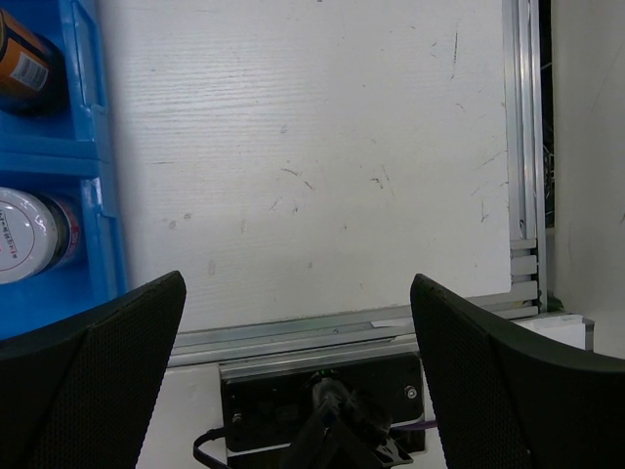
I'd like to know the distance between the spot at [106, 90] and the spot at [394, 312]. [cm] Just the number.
33.7
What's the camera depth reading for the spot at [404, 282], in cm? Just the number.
38.9
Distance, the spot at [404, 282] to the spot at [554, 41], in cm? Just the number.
32.8
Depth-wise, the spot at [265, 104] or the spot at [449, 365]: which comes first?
spot at [449, 365]
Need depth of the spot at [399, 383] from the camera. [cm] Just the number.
39.1
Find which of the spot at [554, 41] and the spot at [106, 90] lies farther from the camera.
spot at [554, 41]
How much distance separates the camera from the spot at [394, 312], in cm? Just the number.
39.2
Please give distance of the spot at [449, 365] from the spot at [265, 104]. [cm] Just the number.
30.4
